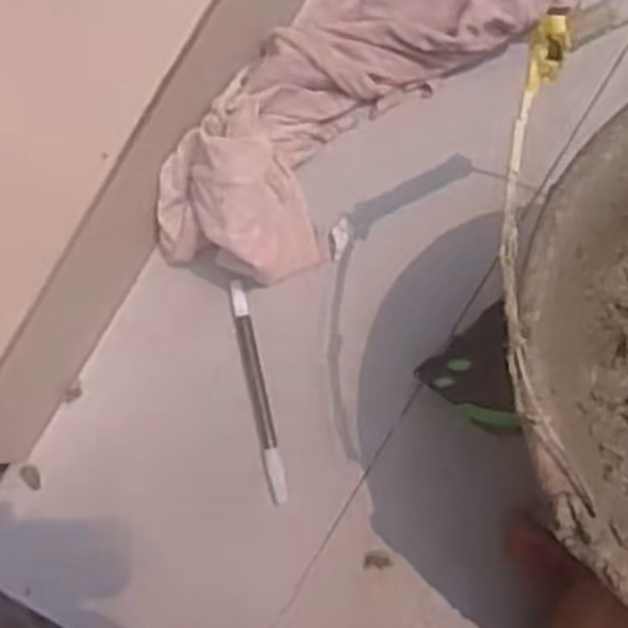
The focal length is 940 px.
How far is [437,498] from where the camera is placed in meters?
0.60

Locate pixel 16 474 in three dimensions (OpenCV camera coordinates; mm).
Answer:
(-187, 107, 642)

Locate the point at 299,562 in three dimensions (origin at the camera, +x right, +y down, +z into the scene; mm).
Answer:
(-9, 162, 608)

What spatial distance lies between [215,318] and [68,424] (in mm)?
119

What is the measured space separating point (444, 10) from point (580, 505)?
13.31 inches

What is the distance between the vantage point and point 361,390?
24.12 inches

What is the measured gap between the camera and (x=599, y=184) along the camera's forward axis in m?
0.42

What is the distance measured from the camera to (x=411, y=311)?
2.011ft

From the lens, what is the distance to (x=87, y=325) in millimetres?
645

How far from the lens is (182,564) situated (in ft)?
2.05

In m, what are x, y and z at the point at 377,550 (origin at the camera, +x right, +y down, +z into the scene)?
(0.041, 0.154, 0.599)

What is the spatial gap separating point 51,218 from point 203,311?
11.2 cm

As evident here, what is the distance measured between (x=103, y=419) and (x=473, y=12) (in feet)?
1.13

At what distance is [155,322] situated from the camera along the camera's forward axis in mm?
638

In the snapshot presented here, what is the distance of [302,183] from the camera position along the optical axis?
629mm

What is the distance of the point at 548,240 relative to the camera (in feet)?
1.36

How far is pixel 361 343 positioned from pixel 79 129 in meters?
0.20
